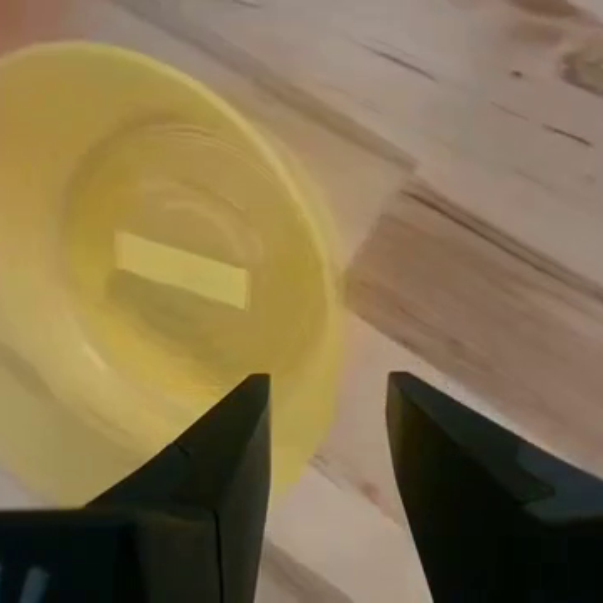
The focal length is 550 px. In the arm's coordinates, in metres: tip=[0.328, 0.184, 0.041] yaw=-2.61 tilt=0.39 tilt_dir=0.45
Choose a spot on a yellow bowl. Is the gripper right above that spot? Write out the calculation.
Yellow bowl: at (123, 282)
Going straight down, the gripper lands at: (387, 320)
Gap right in the image ~ -0.083 m
Gap up in the image ~ 0.003 m
Image right, in the arm's axes = (cos(yaw), sin(yaw)) = (cos(-2.61), sin(-2.61)) = (-0.862, -0.507)
Image up, in the arm's axes = (-sin(yaw), cos(yaw)) = (0.507, -0.862)
Move = gap right * image right + gap up * image up = -0.083 * (-0.862, -0.507) + 0.003 * (0.507, -0.862) = (0.073, 0.039) m
New position = tip + move = (0.328, 0.184) + (0.073, 0.039) = (0.401, 0.223) m
Length of the move = sqrt(0.073**2 + 0.039**2) = 0.083 m
Lined up (within 0.02 m)? 0.083 >= 0.02, so no
